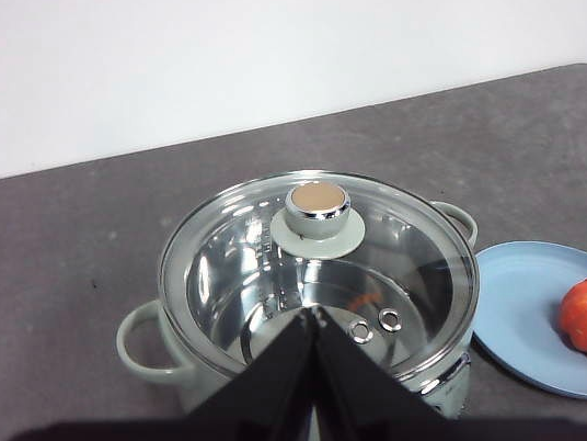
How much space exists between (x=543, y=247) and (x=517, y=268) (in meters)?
0.042

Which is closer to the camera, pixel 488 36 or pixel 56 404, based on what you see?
pixel 56 404

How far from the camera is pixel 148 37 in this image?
27.42 inches

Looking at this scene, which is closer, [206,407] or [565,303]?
[206,407]

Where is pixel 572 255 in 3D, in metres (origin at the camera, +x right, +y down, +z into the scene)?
(0.311, 0.039, 0.545)

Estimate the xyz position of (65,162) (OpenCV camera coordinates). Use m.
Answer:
(-0.338, -0.085, 0.757)

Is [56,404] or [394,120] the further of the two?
[394,120]

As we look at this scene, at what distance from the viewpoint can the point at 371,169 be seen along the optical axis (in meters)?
0.712

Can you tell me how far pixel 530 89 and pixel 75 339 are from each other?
844 mm

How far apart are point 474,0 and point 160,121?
56.5 centimetres

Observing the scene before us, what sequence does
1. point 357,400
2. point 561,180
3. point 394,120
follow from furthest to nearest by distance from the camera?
point 394,120, point 561,180, point 357,400

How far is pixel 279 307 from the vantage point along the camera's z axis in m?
0.434

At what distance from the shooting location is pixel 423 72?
899 millimetres

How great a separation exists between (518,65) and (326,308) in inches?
30.96

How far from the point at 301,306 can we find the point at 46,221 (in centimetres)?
39.8

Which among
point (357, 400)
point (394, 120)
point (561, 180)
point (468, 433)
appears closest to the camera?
point (468, 433)

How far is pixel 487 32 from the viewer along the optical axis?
89.6 cm

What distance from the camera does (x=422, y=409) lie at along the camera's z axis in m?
0.080

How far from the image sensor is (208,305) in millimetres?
389

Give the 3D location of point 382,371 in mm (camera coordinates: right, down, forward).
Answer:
(17, 29, 95)

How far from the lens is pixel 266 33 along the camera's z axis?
2.467ft

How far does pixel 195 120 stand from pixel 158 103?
0.063 meters

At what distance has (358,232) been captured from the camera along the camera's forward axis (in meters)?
0.352
